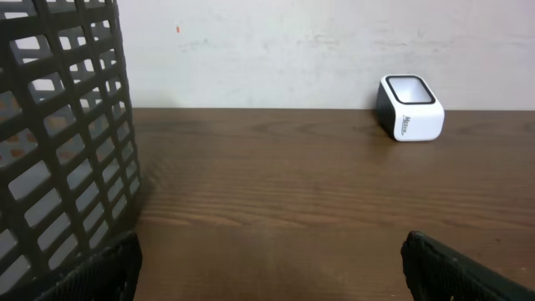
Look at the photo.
fingertip plane to the grey slatted basket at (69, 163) (inches): 3.9
the grey slatted basket lateral position vs fingertips (inches): left: 5.6
